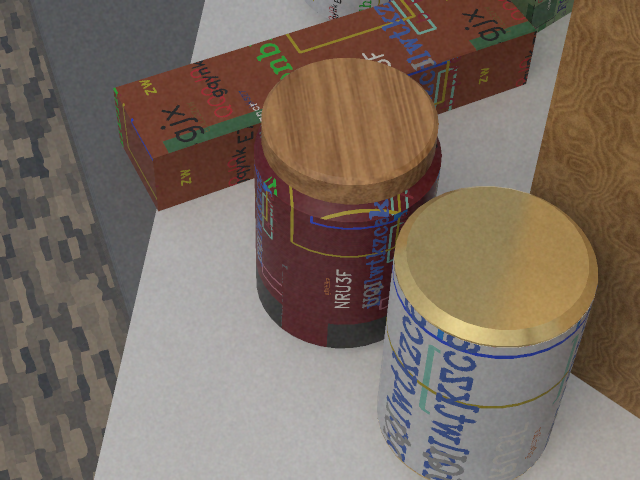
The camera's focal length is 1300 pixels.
> How far would I have to move to get from the box at (225, 95) to the jar at (339, 194) in a straight line? Tell me briefly.
Estimated: 14.4 cm.
> How far would I have to move to get from the point at (518, 113) to the can at (481, 332) in a straight line? Tell me briefly.
Estimated: 24.6 cm.
> How far would I have to move to get from the point at (509, 433) to the point at (593, 335) in a straight line? Tell me briefly.
Estimated: 7.1 cm.
> How far would I have to move to get from the point at (60, 407) to the point at (492, 362) in a straight line? Tell me briefly.
Estimated: 110.0 cm.
> How far would I have to move to get from the point at (219, 170) to the point at (307, 31) in a straight line? Tell me briefly.
Estimated: 8.7 cm.
